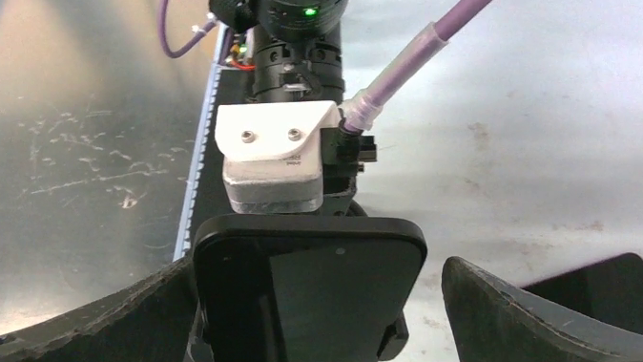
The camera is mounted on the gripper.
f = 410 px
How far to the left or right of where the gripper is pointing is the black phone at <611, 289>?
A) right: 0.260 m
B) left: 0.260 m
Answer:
A)
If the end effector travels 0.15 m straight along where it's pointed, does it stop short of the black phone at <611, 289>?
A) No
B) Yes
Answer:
A)
